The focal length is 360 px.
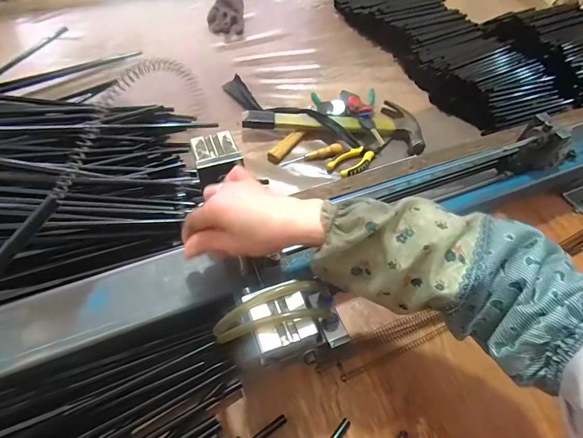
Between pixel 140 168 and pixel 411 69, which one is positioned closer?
pixel 140 168

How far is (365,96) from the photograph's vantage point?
76.1 centimetres

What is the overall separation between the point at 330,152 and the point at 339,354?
35.7 centimetres

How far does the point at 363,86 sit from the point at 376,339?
0.548 meters

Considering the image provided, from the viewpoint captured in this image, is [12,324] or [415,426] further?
[415,426]

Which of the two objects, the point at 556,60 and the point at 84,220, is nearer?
the point at 84,220

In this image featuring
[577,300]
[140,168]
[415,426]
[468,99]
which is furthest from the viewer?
[468,99]

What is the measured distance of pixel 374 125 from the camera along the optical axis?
0.687 m

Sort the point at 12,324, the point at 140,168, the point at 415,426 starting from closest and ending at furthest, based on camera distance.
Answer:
the point at 12,324
the point at 415,426
the point at 140,168

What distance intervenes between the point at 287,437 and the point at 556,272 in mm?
318

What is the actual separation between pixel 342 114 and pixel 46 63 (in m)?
0.660

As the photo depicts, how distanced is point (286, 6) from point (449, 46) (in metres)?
0.449

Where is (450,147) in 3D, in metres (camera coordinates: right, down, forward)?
(0.295, -0.132, 0.660)

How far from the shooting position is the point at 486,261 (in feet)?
0.940

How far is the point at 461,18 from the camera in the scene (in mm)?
886

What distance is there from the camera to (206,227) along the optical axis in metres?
0.343

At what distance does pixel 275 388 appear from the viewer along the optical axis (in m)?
0.418

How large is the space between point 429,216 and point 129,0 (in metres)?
1.042

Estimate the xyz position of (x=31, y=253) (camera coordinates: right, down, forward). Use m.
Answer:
(-0.301, 0.040, 0.414)

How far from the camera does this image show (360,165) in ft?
2.064

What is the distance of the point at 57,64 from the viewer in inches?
31.24

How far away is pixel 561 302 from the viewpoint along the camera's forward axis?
25.7 cm

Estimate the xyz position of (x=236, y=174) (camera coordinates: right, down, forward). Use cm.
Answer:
(-6.0, -4.9, 39.0)
